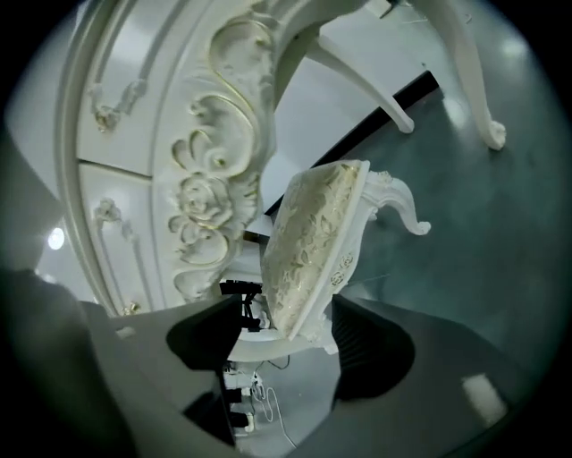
Prompt: distance camera the stool located at [313, 242]
In m, please. Digits only.
Response: 0.203

Prompt: distance camera point [337, 237]
In m, please. Digits only.
Response: 0.179

Prompt: distance camera point [206, 194]
In m, please. Digits only.
Response: 0.082

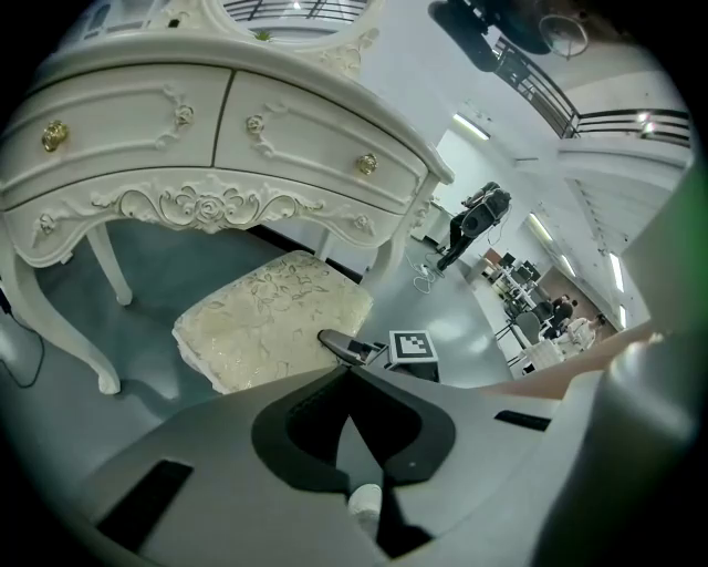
Prompt: distance camera the dressing table located at [210, 205]
In m, please. Digits only.
Response: 0.154

Prompt: distance camera point [273, 210]
In m, please. Digits only.
Response: 0.212

Prompt: distance camera point [268, 258]
In m, please. Digits only.
Response: 0.928

